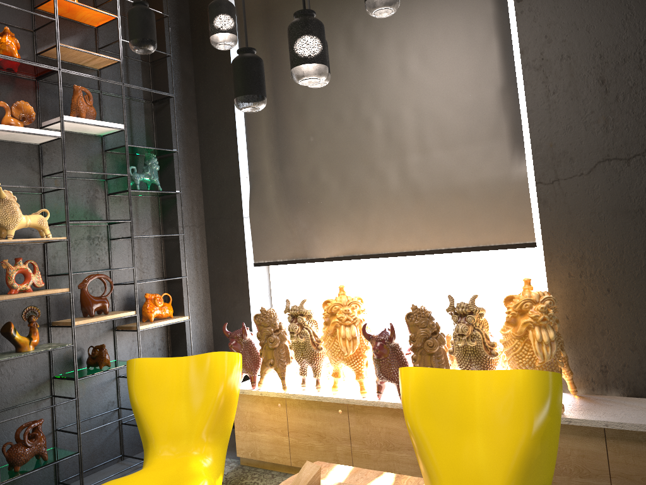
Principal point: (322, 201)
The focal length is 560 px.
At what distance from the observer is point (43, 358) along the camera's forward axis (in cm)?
366

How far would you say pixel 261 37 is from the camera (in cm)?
447

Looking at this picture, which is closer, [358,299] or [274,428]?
[358,299]

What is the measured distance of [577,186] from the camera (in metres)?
2.98

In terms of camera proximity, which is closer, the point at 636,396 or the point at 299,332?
the point at 636,396

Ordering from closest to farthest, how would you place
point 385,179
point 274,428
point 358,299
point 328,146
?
point 358,299, point 274,428, point 385,179, point 328,146

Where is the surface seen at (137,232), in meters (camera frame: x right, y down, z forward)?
(-1.46, 0.24, 4.41)

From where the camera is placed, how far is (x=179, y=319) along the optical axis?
170 inches

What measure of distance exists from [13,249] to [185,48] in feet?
7.21

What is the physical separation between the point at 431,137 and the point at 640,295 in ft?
5.00

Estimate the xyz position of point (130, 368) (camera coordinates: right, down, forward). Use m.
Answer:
(-1.07, 0.92, 3.10)

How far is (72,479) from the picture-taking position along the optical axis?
3.73m

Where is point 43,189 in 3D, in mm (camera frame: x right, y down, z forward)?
(-1896, -87, 3789)

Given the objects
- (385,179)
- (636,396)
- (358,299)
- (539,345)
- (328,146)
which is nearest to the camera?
(539,345)

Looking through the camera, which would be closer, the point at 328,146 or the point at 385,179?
the point at 385,179

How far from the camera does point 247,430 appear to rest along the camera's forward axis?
3.69 meters

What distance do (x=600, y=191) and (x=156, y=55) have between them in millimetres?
3566

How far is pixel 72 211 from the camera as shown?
3955 mm

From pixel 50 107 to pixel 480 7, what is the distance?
298 cm

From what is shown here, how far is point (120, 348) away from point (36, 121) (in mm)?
1733

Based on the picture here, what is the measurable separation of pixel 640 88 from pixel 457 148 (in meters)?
1.08

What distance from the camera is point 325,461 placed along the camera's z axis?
3.35 m

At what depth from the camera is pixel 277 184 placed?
14.4 feet
